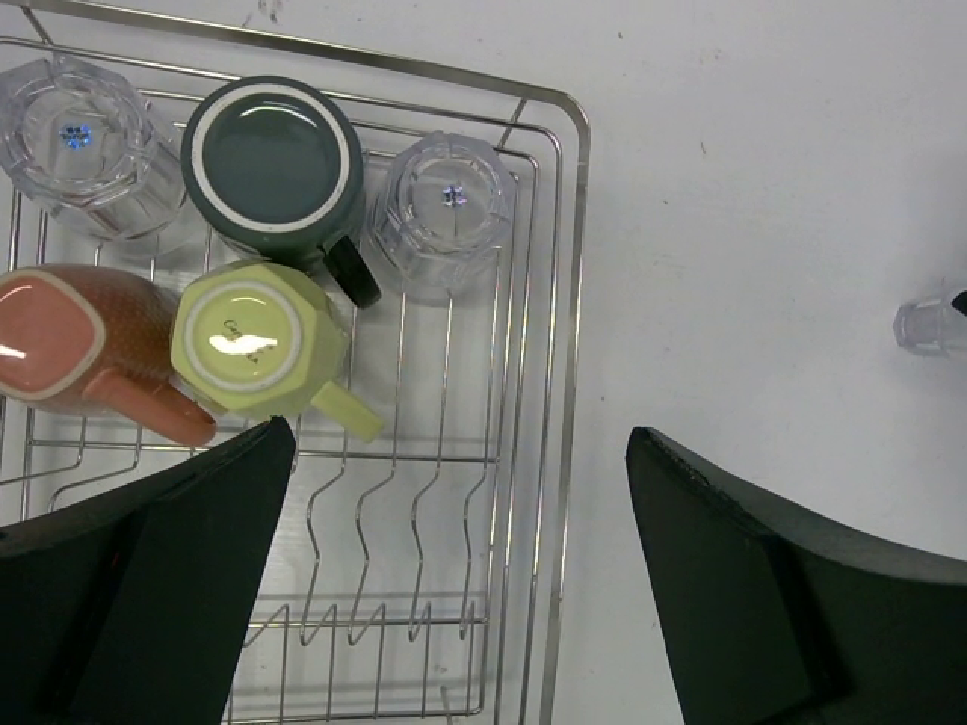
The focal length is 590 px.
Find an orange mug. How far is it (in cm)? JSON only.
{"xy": [85, 331], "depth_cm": 24.3}
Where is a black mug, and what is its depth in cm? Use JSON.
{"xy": [269, 150], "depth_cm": 27.5}
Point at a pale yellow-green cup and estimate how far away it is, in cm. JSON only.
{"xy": [260, 343], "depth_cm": 25.0}
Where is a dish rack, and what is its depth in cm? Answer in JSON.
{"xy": [408, 604], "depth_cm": 40.7}
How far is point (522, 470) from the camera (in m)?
0.425
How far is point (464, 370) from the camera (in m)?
0.414
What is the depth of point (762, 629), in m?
0.080
